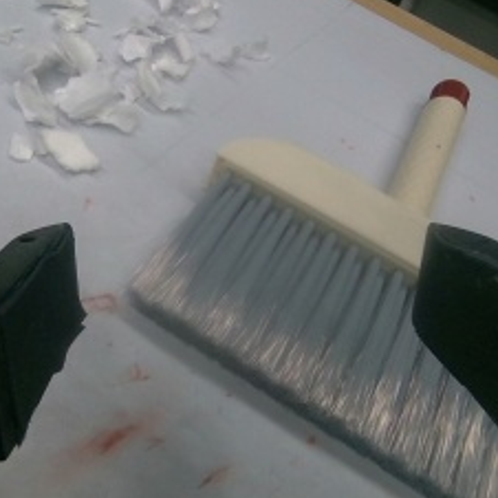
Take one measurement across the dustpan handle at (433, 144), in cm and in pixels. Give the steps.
Actual size ≈ 2.2 cm
Edge pixels: (410, 135), (449, 151)
Size in the image = √((449 - 410)² + (151 - 135)²) = 42 px
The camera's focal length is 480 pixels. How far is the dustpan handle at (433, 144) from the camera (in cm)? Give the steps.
Distance from the camera = focal length × actual size / size in the image = 480 × 2.2 / 42 = 25.1 cm
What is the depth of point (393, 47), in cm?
35.1
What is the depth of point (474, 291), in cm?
8.2
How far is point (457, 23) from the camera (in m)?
1.459
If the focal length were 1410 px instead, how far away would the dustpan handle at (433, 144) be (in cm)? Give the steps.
Distance from the camera = focal length × actual size / size in the image = 1410 × 2.2 / 42 = 73.9 cm
